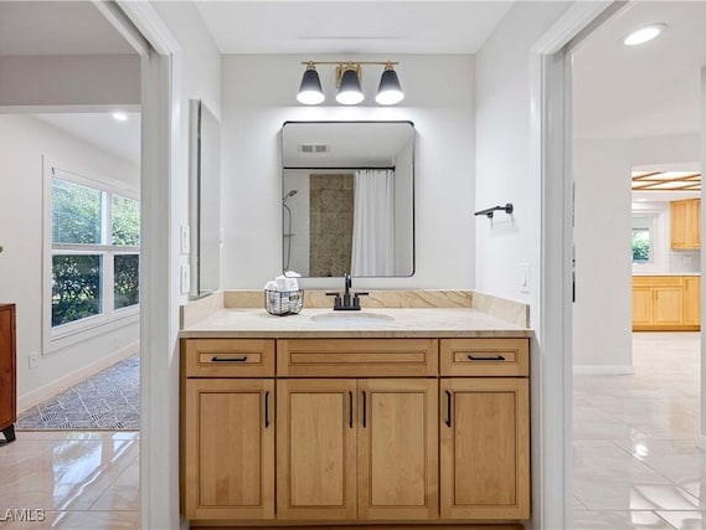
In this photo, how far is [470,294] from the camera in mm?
2523

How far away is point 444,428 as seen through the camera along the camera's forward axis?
182 centimetres

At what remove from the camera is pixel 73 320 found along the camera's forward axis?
4.32 metres

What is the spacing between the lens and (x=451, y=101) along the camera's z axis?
2.54m

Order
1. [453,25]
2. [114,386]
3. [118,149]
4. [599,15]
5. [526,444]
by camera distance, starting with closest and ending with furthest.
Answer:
[599,15] < [526,444] < [453,25] < [114,386] < [118,149]

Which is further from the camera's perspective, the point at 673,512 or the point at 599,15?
the point at 673,512

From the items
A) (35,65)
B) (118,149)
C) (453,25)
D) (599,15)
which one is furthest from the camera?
(118,149)

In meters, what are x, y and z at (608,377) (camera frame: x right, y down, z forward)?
(2.43, 1.07, 4.24)

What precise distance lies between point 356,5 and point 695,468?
2.99 meters

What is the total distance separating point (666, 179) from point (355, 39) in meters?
5.21

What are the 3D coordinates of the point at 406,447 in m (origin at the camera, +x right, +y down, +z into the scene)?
(0.22, 0.75, 1.83)

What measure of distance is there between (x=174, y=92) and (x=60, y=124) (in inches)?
116

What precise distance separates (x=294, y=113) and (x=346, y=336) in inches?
54.3

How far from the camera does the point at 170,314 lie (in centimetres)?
174

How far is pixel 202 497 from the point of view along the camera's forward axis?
71.3 inches

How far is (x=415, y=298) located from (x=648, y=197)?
6.34m

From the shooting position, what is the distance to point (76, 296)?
442 centimetres

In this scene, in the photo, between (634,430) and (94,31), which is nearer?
(94,31)

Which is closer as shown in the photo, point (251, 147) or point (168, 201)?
point (168, 201)

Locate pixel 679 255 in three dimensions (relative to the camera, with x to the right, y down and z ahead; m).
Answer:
(5.41, -0.16, 7.38)

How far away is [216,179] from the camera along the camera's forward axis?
240cm

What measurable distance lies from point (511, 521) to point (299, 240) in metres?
1.71

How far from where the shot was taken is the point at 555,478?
175cm
